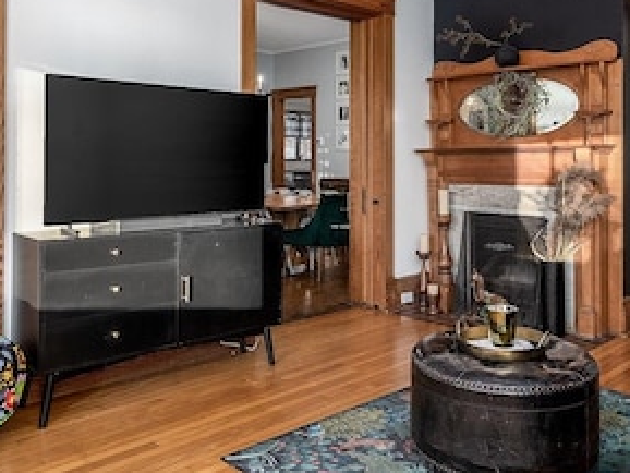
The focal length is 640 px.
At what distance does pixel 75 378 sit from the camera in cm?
349

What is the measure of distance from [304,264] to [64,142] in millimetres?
4428

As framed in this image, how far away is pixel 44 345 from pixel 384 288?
285 cm

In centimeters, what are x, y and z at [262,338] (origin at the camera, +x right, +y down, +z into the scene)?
(-34, 65, 433)

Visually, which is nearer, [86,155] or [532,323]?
[86,155]

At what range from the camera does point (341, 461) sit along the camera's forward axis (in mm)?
2703

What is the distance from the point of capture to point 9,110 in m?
3.17

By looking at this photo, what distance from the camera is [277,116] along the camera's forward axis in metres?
9.65

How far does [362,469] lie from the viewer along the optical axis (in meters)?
2.63

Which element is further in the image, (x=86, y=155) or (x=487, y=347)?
(x=86, y=155)

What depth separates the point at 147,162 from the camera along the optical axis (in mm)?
3364

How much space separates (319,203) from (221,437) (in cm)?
394

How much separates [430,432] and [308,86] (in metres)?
7.33

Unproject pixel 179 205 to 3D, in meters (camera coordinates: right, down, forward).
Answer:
(-0.74, -0.18, 3.53)

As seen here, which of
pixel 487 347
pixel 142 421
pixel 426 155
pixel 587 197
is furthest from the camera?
pixel 426 155

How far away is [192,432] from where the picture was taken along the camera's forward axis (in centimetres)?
300

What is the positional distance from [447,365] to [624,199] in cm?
261

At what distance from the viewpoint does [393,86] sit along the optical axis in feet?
16.7

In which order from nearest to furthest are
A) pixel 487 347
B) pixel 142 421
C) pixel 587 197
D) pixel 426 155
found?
1. pixel 487 347
2. pixel 142 421
3. pixel 587 197
4. pixel 426 155

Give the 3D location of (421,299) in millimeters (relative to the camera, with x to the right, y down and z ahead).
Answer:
(878, 490, 5264)

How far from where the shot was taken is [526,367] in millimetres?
2483

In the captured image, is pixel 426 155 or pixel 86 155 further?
pixel 426 155

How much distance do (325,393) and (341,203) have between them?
10.6ft
